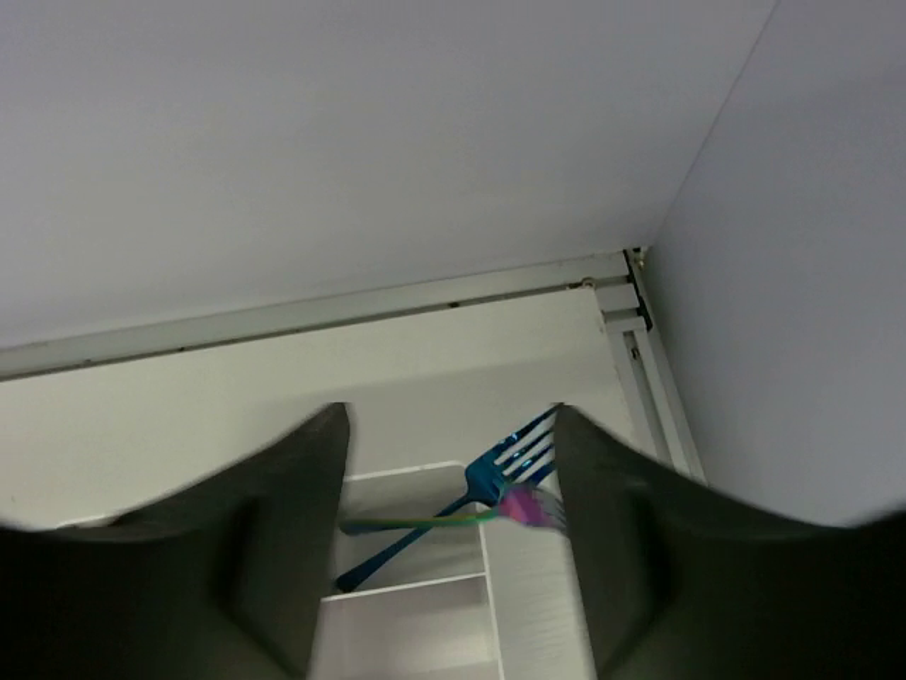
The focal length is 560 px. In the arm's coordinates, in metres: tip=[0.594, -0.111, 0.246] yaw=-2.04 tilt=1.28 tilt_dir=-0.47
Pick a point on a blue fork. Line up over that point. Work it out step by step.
Blue fork: pixel (489, 471)
Spot straight below the gripper: (458, 497)
Offset right in the picture ≈ 0.013 m
Offset up in the picture ≈ 0.002 m
Picture right, in the arm's axes = (cos(yaw), sin(yaw)) = (cos(-2.04), sin(-2.04)) = (-0.452, -0.892)
Picture up, in the arm's axes = (-sin(yaw), cos(yaw)) = (0.892, -0.452)
Move = offset right × picture right + offset up × picture up = 0.013 × (-0.452, -0.892) + 0.002 × (0.892, -0.452) = (-0.004, -0.013) m
Goal = tip + move = (0.594, -0.111) + (-0.004, -0.013) = (0.590, -0.124) m
Length of the move = √((-0.004)² + (-0.013)²) = 0.014 m
Lined up before moving (within 0.02 m)? 0.014 < 0.02, so yes
